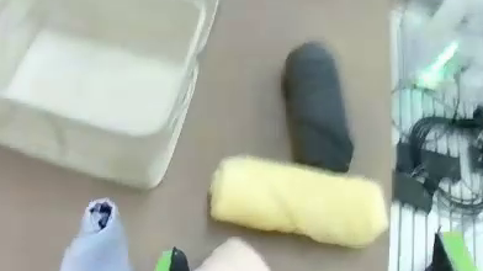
[request] Planning a pinch grasp on the dark grey roll at column 322, row 143: how wide is it, in centimeters? Use a full sentence.
[reply] Width-wise, the dark grey roll at column 322, row 143 comes in at 8.5cm.
[request] What's the grasp width for the yellow roll at column 264, row 195, in centimeters? Use a full sentence.
[reply] A grasp on the yellow roll at column 264, row 195 requires a jaw opening of about 8.4cm.
[request] I'm curious how long the yellow roll at column 264, row 195 is. Give it in centimeters. Use a full sentence.
[reply] The physical length of the yellow roll at column 264, row 195 comes to roughly 22.9cm.
